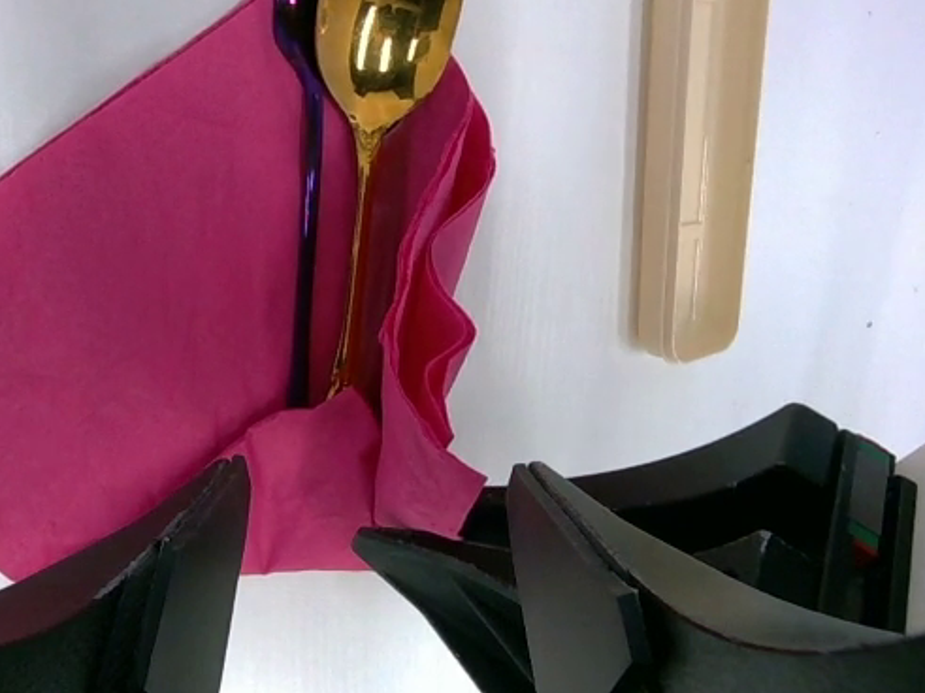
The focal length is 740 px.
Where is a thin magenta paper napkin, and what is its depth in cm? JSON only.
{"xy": [76, 341], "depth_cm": 19.6}
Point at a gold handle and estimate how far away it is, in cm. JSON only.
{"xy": [368, 142], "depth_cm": 22.2}
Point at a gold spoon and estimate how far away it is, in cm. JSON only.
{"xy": [389, 2], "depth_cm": 19.1}
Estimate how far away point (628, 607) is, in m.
0.081
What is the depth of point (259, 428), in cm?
22.7
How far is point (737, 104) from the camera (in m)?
0.305
